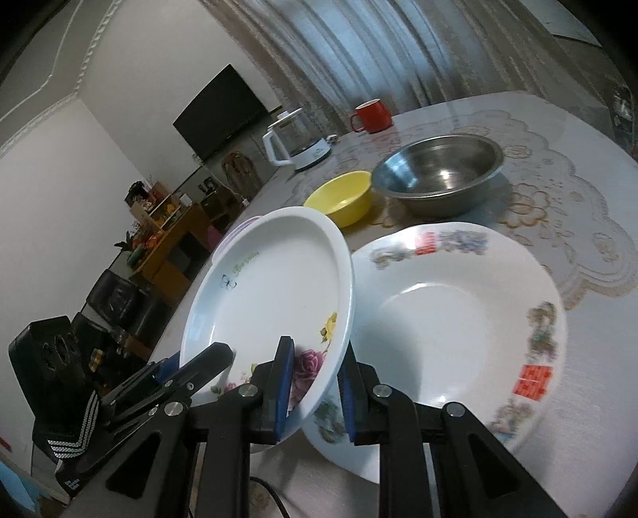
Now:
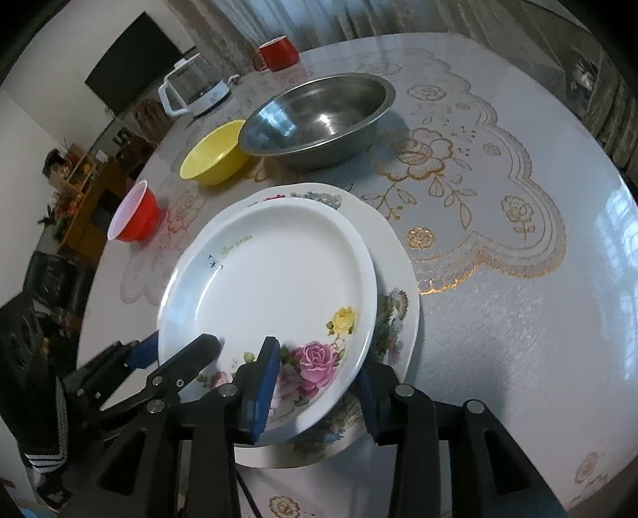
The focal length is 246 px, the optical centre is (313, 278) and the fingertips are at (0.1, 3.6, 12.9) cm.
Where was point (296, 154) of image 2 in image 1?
[427, 200]
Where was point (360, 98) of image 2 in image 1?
[471, 158]
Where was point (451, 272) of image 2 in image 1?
[568, 297]
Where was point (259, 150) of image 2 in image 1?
[393, 192]
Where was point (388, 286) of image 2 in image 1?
[536, 301]
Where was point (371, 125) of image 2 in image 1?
[487, 181]
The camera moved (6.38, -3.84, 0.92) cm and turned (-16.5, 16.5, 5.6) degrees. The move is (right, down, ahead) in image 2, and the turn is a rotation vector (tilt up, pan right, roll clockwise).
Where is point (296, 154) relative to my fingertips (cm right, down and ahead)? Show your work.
In image 1: (427, 200)
Lens distortion: too large to triangulate
Depth by eye ≈ 19.0 cm
Right of the camera ≈ -1.5 cm
Down from the camera ≈ -10.6 cm
From the fingertips = (right, down, depth) - fingertips = (-1.5, -10.6, 19.0) - (0.1, 3.6, 12.9) = (-1.6, -14.2, 6.1) cm
Between the fingers? no
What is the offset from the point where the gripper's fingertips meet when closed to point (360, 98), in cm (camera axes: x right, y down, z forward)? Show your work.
In image 1: (471, 158)
Lens distortion: too large to triangulate
Depth by eye ≈ 22.5 cm
Right of the camera ≈ 5.5 cm
Down from the camera ≈ -20.9 cm
From the fingertips = (right, down, depth) - fingertips = (5.5, -20.9, 22.5) - (0.1, 3.6, 12.9) = (5.4, -24.5, 9.6) cm
Between the fingers? no
